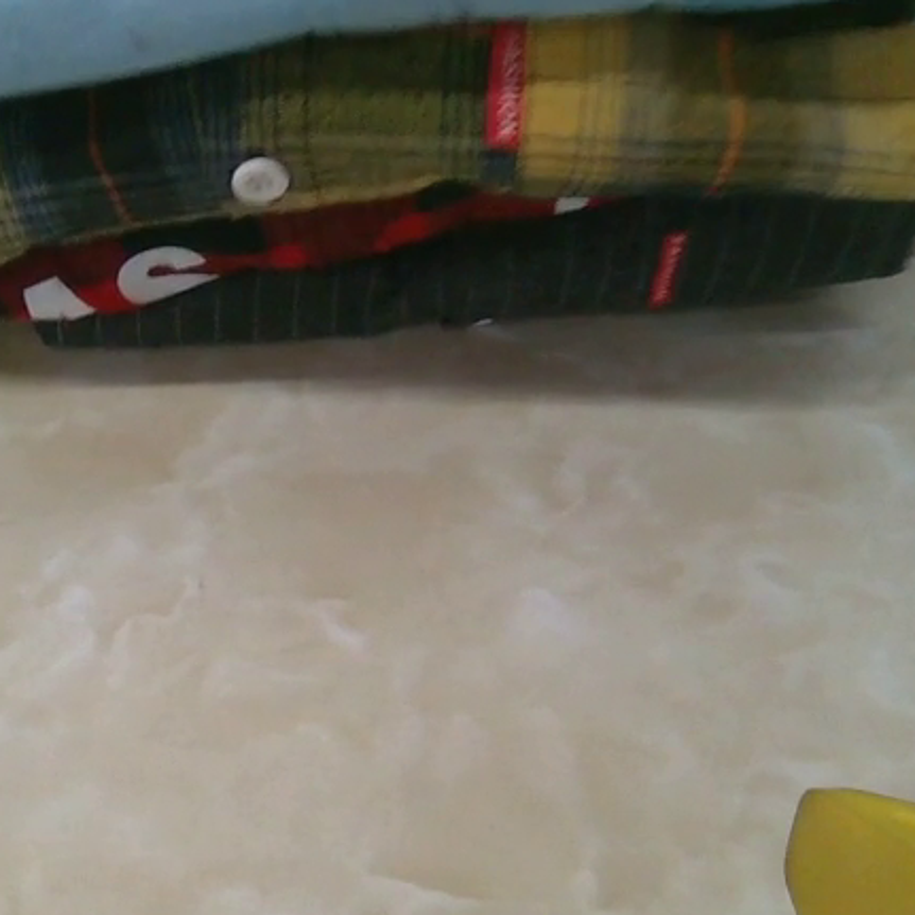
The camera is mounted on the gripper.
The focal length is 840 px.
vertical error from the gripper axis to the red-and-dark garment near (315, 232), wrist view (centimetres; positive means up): 4.3
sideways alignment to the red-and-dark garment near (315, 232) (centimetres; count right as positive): -1.8
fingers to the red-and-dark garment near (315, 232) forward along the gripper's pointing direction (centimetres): 17.8
